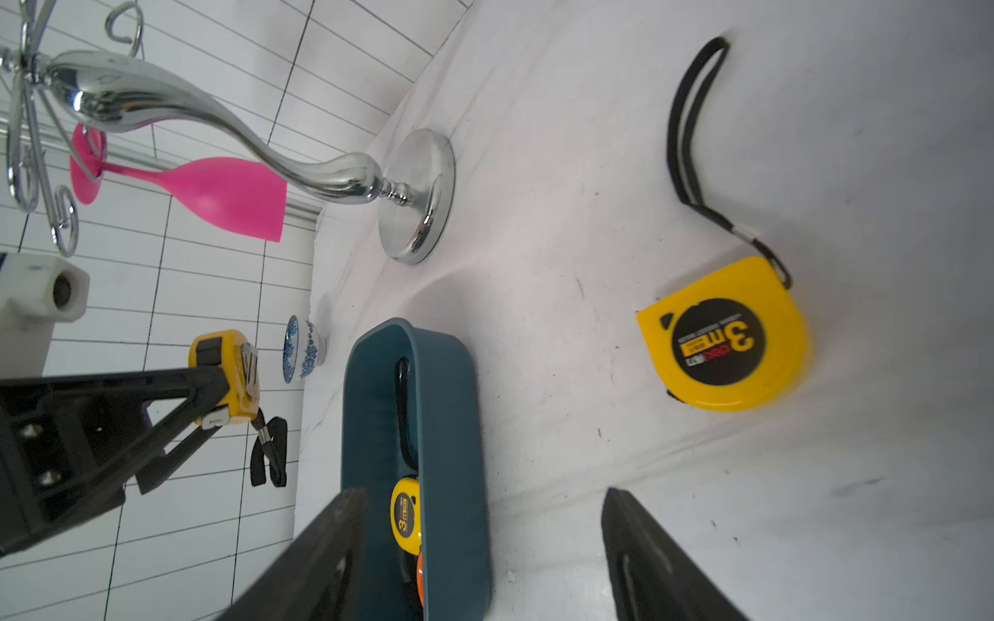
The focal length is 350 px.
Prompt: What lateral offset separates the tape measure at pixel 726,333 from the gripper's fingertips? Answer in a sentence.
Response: I need to move sideways to line up with the tape measure at pixel 726,333, and the move is 10.1 centimeters right.

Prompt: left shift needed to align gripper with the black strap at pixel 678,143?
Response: nope

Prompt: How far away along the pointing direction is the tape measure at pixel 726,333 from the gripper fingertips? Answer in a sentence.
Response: The axial distance from the jaws to the tape measure at pixel 726,333 is 6.5 centimeters.

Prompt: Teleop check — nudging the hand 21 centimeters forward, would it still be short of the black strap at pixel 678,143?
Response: nope

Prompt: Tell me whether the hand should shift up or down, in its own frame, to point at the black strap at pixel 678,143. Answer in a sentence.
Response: To aim directly at the black strap at pixel 678,143, the end effector must shift, in its own frame, up.

